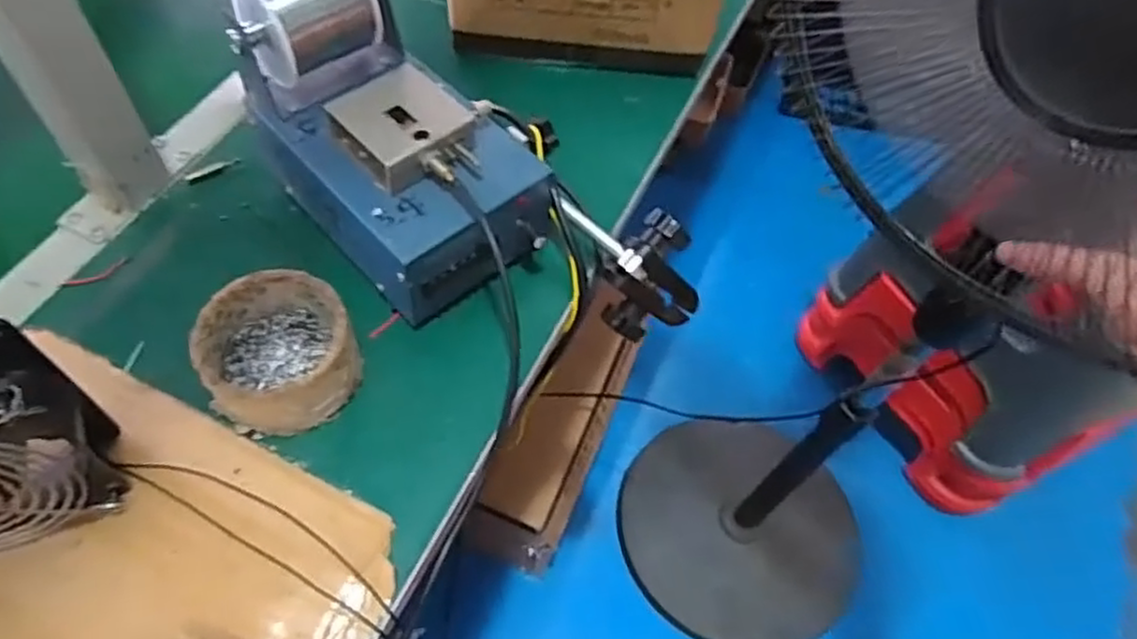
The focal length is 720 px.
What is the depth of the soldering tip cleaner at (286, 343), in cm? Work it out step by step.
Endpoints: (188, 352), (360, 352)
Physical span ≈ 9.9 cm
Span in pixels = 360 - 188 = 172 px
Depth = focal length · physical span / span in pixels = 720 · 9.9 / 172 = 41.4 cm
